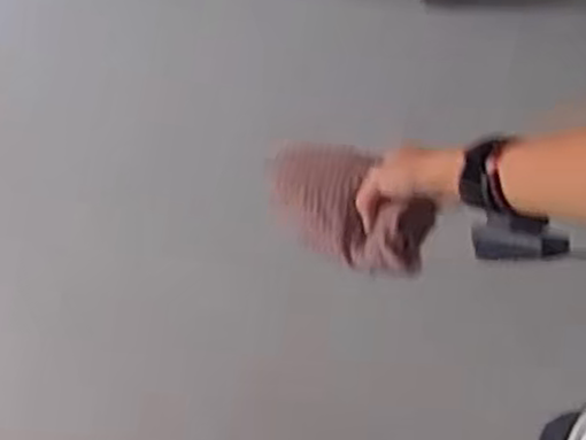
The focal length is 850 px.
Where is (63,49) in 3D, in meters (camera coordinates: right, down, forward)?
(-0.515, -0.382, 1.924)

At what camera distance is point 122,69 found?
1.917 m

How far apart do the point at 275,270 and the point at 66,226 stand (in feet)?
1.591

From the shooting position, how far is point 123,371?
1.809 m

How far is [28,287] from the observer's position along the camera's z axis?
1.852 meters

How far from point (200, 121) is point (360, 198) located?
4.172 feet

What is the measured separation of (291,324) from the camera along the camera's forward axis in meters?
1.823

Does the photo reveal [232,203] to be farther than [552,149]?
Yes

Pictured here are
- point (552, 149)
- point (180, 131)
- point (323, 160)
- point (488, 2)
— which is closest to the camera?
point (552, 149)

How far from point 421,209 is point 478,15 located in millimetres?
1250

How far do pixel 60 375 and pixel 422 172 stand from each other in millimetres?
1305

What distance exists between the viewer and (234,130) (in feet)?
6.401

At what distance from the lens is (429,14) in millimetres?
1862

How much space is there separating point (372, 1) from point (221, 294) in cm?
70.1

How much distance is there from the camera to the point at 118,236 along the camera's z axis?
193.5cm

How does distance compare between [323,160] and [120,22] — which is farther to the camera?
[120,22]

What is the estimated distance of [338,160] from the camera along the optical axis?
2.483 ft

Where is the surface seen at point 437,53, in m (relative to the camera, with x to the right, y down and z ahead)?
(0.322, -0.372, 1.918)

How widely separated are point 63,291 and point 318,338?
1.853 ft

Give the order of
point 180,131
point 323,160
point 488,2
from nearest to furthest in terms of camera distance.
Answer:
point 323,160, point 488,2, point 180,131

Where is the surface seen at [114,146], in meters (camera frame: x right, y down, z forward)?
(-0.408, -0.168, 1.948)

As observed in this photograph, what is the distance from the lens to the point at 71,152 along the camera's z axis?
1.938 m

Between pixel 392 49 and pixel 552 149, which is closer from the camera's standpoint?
pixel 552 149
